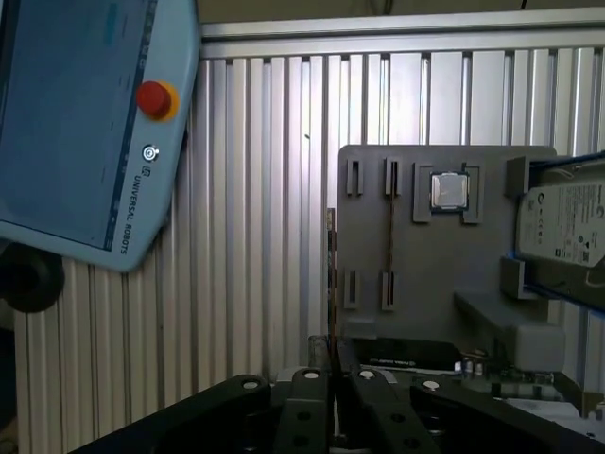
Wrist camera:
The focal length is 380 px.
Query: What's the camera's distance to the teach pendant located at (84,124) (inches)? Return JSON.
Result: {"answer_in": 14.6}
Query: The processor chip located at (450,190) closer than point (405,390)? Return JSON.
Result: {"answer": false}
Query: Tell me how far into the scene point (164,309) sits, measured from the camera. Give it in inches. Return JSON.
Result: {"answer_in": 15.9}
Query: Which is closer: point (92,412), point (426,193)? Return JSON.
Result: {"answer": "point (426,193)"}
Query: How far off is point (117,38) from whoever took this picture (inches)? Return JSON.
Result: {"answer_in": 14.0}
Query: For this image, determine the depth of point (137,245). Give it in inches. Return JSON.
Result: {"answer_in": 14.4}
